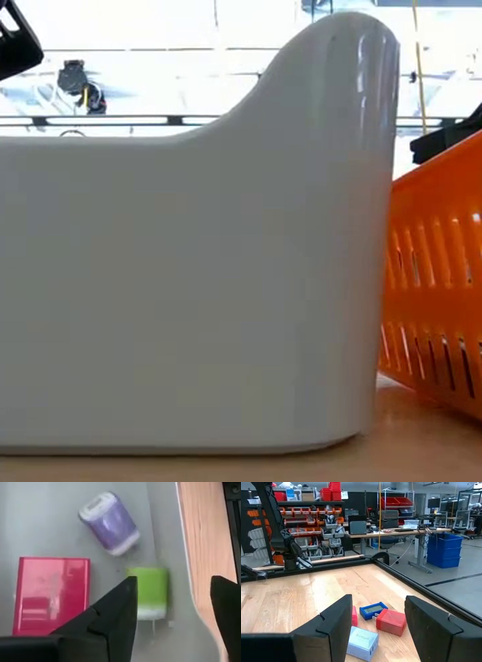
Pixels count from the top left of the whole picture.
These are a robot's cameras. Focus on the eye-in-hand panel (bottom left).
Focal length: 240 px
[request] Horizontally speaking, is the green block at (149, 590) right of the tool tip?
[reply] nope
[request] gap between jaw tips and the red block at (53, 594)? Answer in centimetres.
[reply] About 8.8 centimetres straight-line.
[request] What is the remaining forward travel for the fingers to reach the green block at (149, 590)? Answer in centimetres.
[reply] 4.9 centimetres forward.
